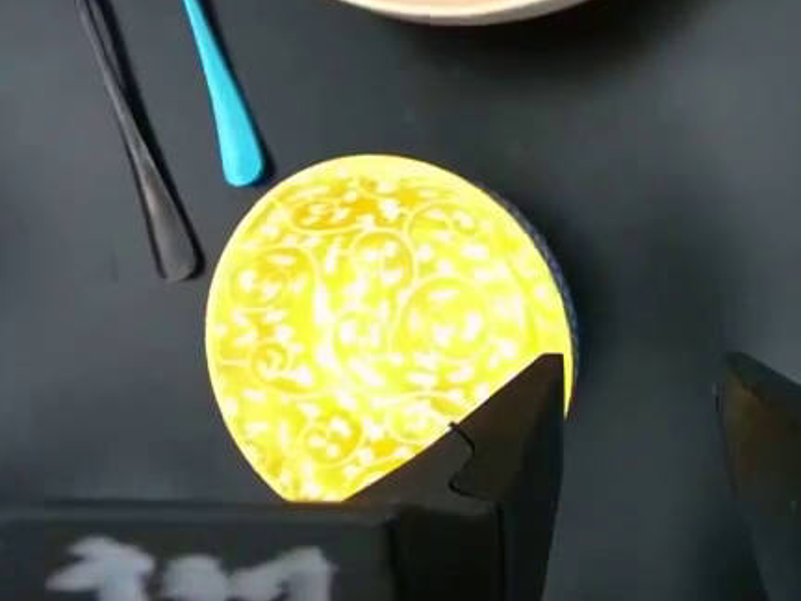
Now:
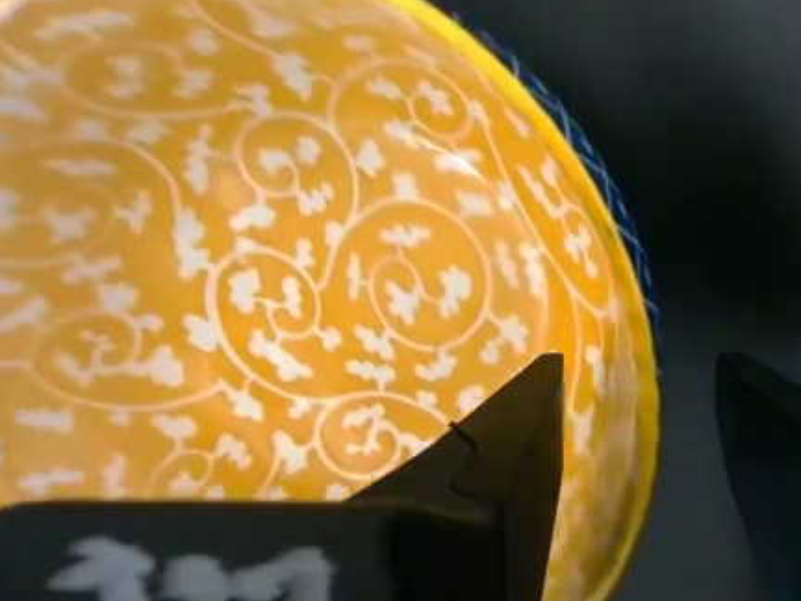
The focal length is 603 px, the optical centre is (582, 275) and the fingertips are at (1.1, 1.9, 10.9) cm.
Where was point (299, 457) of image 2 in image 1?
[378, 432]
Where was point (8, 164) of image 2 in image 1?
[255, 257]
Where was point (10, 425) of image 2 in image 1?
[240, 395]
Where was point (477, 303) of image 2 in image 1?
[485, 331]
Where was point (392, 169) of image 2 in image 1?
[437, 257]
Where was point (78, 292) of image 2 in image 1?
[268, 328]
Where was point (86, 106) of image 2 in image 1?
[292, 229]
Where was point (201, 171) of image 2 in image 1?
[333, 262]
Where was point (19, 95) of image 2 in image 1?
[272, 225]
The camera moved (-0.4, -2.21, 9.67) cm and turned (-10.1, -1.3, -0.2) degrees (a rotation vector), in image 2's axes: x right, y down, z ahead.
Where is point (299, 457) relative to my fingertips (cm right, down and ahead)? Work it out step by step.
Same point in image 1: (378, 432)
Lens distortion: small
With the camera's turn undone = (378, 432) rotated by (10.1, 1.3, 0.2) degrees = (398, 321)
Disparity in y = 321 - 457 = -136 px
Pixels from centre = 321 - 275 = 46 px
Depth = (focal length * move down - pixels from centre * move ahead) / disparity = (603 * (-2.21) - 46 * 9.67) / (-136) = (-1332.63 - 444.82) / (-136) = -1777.45 / (-136) = 13.1 cm
Right of the camera = (x - centre x) * depth / focal length = (299 - 582) * 13.1 / 603 = -6.1 cm
Down from the camera = (y - centre y) * depth / focal length = (457 - 275) * 13.1 / 603 = 4.0 cm
From the fingertips = (right, down, depth) - fingertips = (-6.1, 4.0, 13.1) - (1.1, 1.9, 10.9) = (-7.2, 2.1, 2.2) cm
Between the fingers? no
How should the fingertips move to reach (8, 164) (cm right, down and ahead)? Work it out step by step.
Same point in image 1: (255, 257)
Lens distortion: small
With the camera's turn undone = (255, 257) rotated by (10.1, 1.3, 0.2) degrees = (266, 149)
Disparity in x = 266 - 8 = 258 px
Pixels from centre = 266 - 582 = -316 px
Depth = (focal length * move right - pixels from centre * move ahead) / disparity = (603 * (-0.4) - (-316) * 9.67) / 258 = (-241.2 - (-3055.72)) / 258 = 2814.52 / 258 = 10.9 cm
Right of the camera = (x - centre x) * depth / focal length = (8 - 582) * 10.9 / 603 = -10.4 cm
Down from the camera = (y - centre y) * depth / focal length = (164 - 275) * 10.9 / 603 = -2.0 cm
From the fingertips = (right, down, depth) - fingertips = (-10.4, -2.0, 10.9) - (1.1, 1.9, 10.9) = (-11.5, -3.9, 0.0) cm
Between the fingers? no
